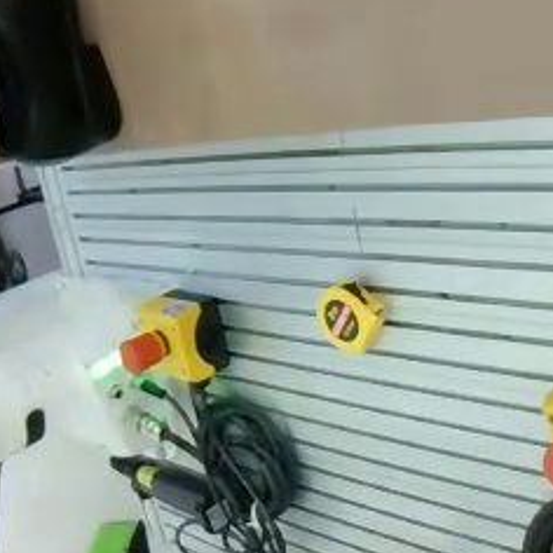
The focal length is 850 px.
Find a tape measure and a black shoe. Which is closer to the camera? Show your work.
Tape measure: pixel (352, 317), depth ≈ 73.0 cm
Black shoe: pixel (45, 83), depth ≈ 57.7 cm
Comparison: 57.7 < 73.0
Answer: black shoe
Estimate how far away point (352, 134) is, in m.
0.68
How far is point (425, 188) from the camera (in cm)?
65.4
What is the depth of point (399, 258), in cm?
69.7
